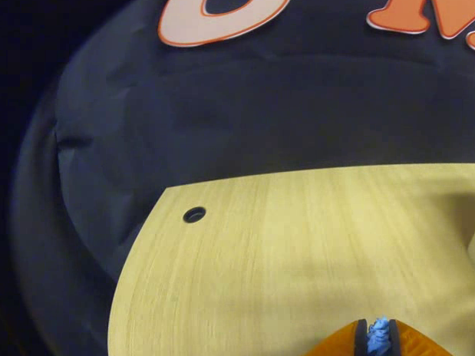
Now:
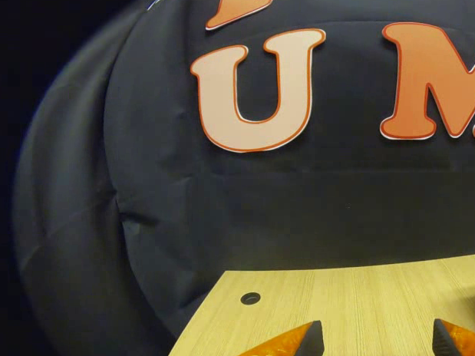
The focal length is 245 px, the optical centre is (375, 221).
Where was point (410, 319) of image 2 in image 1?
[385, 226]
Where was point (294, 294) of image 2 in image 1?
[245, 203]
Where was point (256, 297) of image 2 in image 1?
[201, 212]
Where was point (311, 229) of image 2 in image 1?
[267, 125]
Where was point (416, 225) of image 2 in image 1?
[389, 126]
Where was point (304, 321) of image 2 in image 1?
[259, 235]
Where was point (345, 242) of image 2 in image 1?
[307, 142]
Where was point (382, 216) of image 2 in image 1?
[353, 112]
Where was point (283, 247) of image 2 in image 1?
[233, 150]
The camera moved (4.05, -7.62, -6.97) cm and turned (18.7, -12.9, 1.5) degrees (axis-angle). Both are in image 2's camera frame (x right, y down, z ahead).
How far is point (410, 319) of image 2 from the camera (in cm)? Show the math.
Same point in image 1: (385, 226)
Lens distortion: too large to triangulate
Depth by eye ≈ 46.4 cm
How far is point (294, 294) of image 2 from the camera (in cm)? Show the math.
Same point in image 1: (245, 203)
Lens distortion: too large to triangulate
Depth by eye ≈ 53.2 cm
